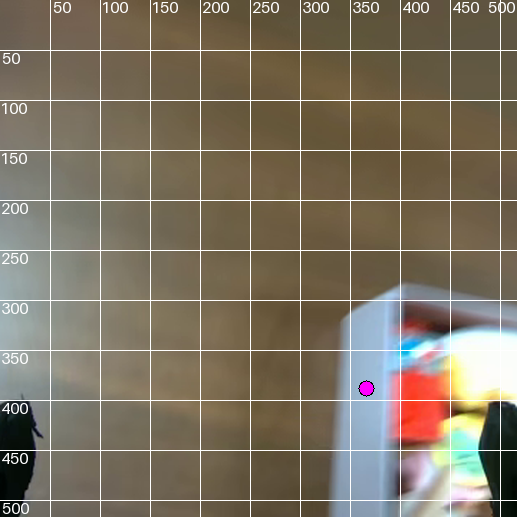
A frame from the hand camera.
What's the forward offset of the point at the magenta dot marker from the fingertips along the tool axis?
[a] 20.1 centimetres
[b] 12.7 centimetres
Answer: a
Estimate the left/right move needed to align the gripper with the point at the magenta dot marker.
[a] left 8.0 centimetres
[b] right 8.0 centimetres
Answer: b
